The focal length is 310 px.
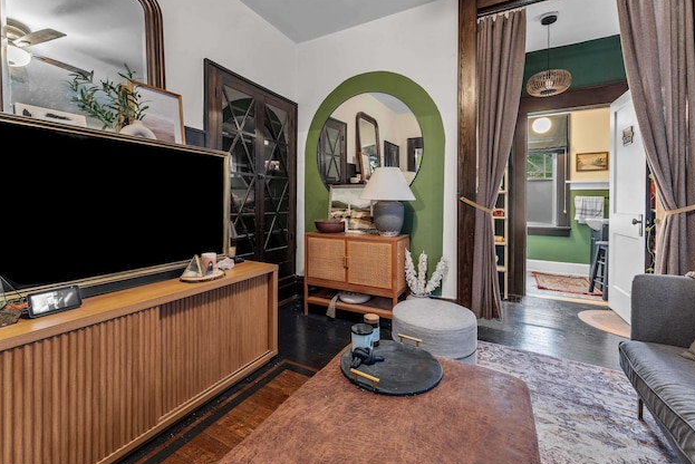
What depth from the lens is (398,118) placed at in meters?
3.19

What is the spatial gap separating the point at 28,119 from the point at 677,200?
3711 millimetres

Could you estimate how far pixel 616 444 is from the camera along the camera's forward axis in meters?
1.48

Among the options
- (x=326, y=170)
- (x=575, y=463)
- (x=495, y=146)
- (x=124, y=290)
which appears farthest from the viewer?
(x=326, y=170)

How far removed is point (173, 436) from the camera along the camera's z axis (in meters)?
1.53

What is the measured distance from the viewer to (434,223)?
308 cm

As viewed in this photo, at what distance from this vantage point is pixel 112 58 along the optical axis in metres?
1.98

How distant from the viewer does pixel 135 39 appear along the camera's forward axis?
2115mm

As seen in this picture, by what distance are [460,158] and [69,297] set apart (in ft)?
9.65

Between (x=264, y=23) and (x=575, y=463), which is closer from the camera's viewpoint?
(x=575, y=463)

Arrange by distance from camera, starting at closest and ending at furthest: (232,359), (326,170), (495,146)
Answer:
(232,359), (495,146), (326,170)

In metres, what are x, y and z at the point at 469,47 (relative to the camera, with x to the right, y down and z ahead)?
(1.10, -1.68, 2.82)

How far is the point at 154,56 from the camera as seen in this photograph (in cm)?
220

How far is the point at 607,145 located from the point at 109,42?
6.36 metres

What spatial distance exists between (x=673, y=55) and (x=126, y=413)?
3.90 meters

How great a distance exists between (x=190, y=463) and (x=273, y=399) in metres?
0.53

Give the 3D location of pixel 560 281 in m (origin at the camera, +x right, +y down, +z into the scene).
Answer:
(3.21, 0.75, 4.68)

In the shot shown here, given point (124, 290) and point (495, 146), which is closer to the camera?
point (124, 290)

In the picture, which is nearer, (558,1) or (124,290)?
(124,290)

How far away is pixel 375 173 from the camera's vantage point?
2.89m

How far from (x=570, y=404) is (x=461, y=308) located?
78 cm

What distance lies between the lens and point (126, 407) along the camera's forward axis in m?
1.40

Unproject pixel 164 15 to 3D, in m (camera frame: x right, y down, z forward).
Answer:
(-1.36, -1.61, 2.27)
